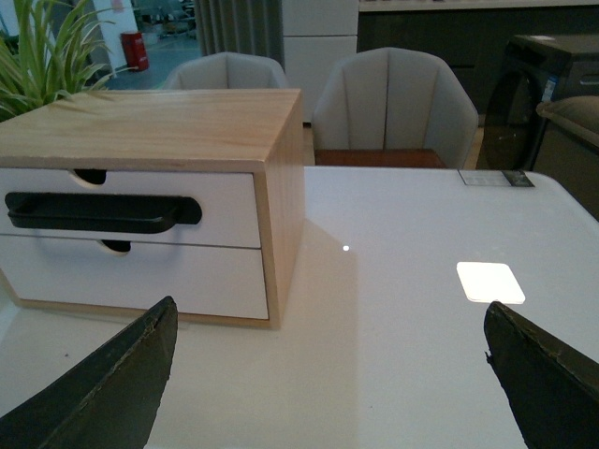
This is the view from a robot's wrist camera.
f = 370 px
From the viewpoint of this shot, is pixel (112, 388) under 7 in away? yes
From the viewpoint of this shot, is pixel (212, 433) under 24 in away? yes
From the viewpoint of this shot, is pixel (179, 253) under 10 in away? no
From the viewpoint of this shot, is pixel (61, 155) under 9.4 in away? no
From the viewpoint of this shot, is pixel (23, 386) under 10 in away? no
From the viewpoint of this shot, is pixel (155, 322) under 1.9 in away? no
